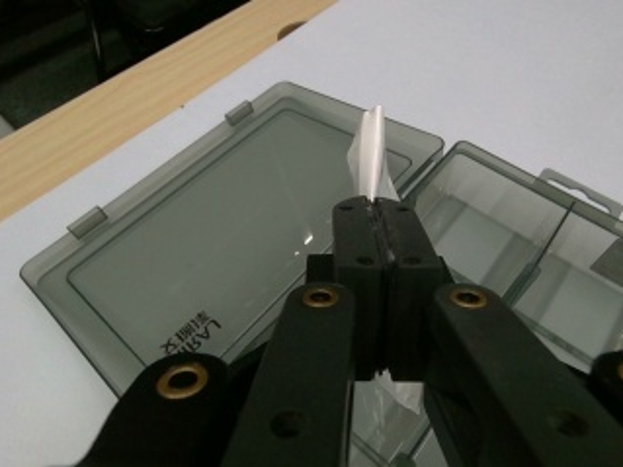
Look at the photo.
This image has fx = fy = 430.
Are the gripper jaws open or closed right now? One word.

Closed

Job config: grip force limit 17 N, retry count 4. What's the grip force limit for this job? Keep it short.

17 N

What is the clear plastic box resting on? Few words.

A white surface

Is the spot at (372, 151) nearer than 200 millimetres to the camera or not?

yes

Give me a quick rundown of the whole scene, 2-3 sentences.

A black gripper is pinching a thin, whitish translucent piece of material above an open, smoky-clear plastic case. The case has divided compartments on one side and its lid folded back on the other. It sits on a white surface, with a light wood strip and a dark area behind it.

